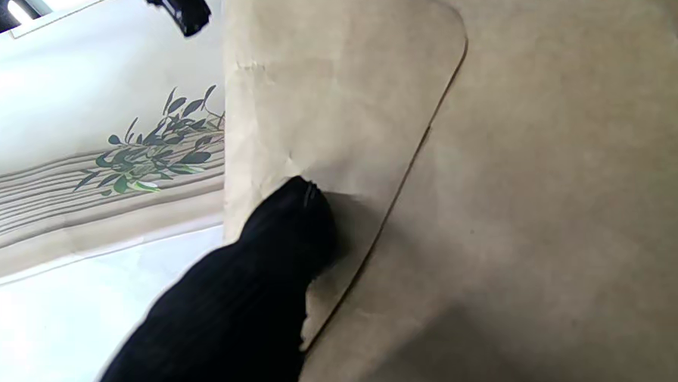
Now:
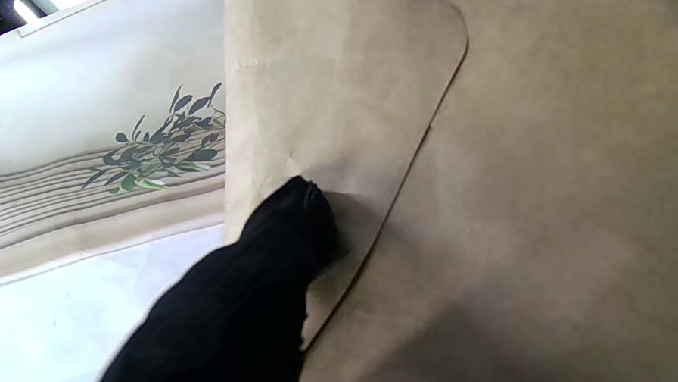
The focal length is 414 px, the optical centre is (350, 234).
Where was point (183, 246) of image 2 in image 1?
[175, 249]
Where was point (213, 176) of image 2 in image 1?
[206, 178]
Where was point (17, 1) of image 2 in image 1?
[11, 3]
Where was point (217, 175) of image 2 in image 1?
[211, 177]
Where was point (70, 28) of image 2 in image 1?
[64, 29]
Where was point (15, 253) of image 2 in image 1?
[6, 255]
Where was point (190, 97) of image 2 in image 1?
[184, 99]
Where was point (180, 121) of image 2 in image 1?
[173, 123]
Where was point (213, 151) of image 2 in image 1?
[206, 154]
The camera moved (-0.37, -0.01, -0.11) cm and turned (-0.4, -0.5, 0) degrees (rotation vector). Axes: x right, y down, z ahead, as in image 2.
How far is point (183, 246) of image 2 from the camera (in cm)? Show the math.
In image 1: (175, 249)
Lens distortion: small
Without the rotation = (175, 249) rotated by (0.4, 0.5, 0) degrees = (179, 246)
Disparity in x = 179 - 183 = -4 px, too small to triangulate
Depth: about 61.7 cm
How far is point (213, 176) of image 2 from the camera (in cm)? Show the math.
In image 1: (206, 178)
Lens distortion: small
Without the rotation = (206, 178) rotated by (0.4, 0.5, 0) degrees = (210, 175)
Disparity in x = 210 - 213 = -3 px, too small to triangulate
Depth: about 71.7 cm
